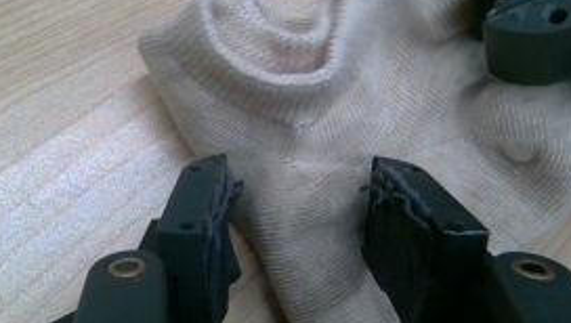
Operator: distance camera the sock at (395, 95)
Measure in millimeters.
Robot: The distance from the camera to the sock at (395, 95) is 106 millimeters.
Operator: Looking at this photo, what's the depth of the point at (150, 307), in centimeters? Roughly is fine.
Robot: The point at (150, 307) appears at a camera distance of 6 centimeters.
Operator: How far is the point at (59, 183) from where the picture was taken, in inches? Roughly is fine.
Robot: From where the picture was taken, the point at (59, 183) is about 4 inches away.
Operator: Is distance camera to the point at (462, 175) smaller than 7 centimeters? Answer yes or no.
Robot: No
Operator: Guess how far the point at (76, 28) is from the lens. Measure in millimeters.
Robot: Measured from the camera, the point at (76, 28) is 112 millimeters away.
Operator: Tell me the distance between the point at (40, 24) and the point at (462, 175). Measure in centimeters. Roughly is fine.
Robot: The point at (40, 24) and the point at (462, 175) sit about 11 centimeters from each other.
